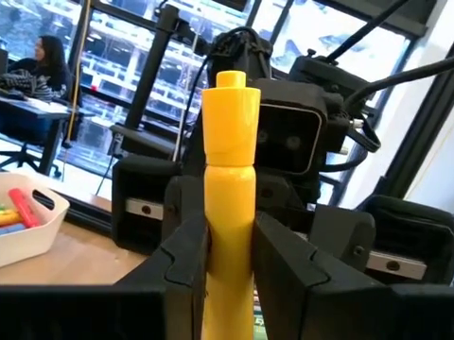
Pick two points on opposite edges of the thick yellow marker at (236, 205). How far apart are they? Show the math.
Actual size ~ 1.5 cm
Opposite edges: (205, 205), (254, 205)
Size in the image = 254 - 205 = 49 px
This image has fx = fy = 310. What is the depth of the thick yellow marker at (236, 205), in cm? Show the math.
Depth = focal length * actual size / size in the image = 310 * 1.5 / 49 = 9.5 cm
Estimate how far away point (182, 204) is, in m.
0.162
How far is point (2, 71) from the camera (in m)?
1.877
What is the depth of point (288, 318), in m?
0.065
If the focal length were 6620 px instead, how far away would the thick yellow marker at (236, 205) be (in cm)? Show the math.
Depth = focal length * actual size / size in the image = 6620 * 1.5 / 49 = 202.7 cm
